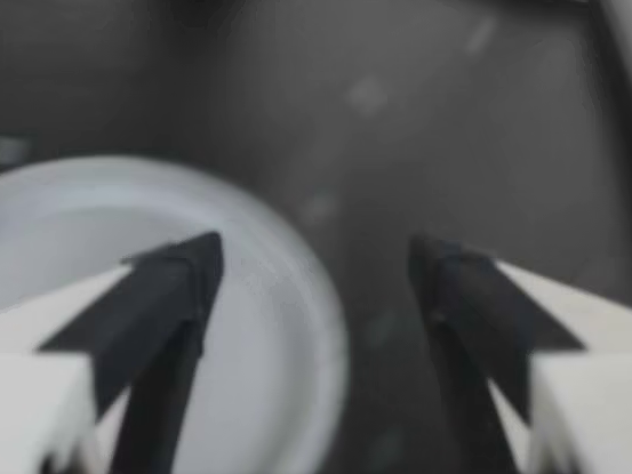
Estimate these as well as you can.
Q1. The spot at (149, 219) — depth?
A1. 463 mm

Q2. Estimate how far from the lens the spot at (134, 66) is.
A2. 546 mm

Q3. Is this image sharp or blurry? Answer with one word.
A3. Blurry

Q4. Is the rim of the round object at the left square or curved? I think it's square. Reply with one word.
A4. Curved

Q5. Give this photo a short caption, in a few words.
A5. Gripper over a pale plate

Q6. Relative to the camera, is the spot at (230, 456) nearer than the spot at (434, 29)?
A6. Yes

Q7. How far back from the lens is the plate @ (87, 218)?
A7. 450 mm

